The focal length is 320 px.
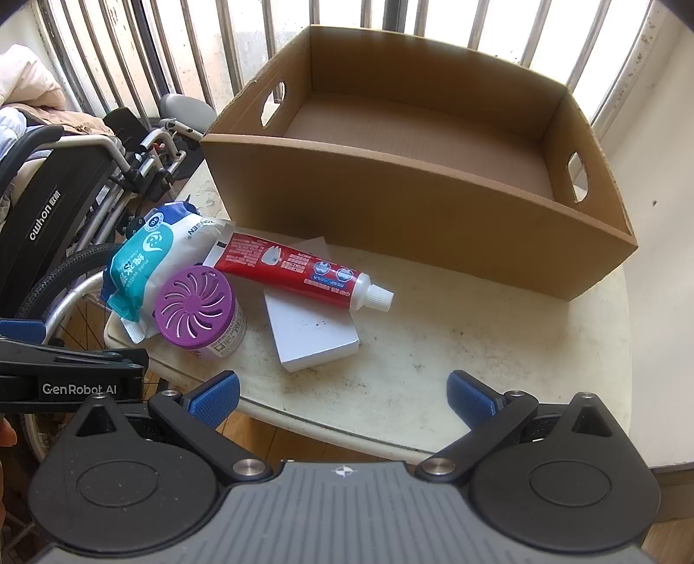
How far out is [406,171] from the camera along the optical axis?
0.20 meters

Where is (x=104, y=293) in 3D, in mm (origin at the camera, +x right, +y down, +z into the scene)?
(-227, -1, 241)

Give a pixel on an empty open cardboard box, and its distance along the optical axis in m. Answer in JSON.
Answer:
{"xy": [416, 191], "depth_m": 0.215}

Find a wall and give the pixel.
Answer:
(651, 216)

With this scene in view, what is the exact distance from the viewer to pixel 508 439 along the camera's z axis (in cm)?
6.5

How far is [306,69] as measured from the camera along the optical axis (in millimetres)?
352

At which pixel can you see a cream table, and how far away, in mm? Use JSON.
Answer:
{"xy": [477, 329], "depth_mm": 254}

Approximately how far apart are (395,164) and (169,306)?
0.643 feet

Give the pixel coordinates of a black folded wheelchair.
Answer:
(57, 203)

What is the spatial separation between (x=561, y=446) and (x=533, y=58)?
0.79 meters

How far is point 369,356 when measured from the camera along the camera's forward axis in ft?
0.82

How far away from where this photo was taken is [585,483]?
41mm

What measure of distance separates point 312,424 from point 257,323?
0.311 ft

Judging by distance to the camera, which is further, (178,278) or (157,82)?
(157,82)

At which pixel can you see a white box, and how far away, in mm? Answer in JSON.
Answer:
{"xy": [308, 334], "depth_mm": 233}

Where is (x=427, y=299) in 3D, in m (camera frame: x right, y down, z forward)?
(0.069, 0.004, 0.267)

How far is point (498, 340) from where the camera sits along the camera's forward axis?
24.9 cm

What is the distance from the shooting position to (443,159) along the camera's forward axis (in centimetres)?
34.2

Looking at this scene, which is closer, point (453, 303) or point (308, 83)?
point (453, 303)

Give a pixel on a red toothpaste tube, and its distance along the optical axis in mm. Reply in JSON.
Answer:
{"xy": [299, 269], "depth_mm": 234}

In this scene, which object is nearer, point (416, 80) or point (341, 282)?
point (341, 282)

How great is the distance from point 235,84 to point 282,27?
236 millimetres

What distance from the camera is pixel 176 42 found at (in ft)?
2.09
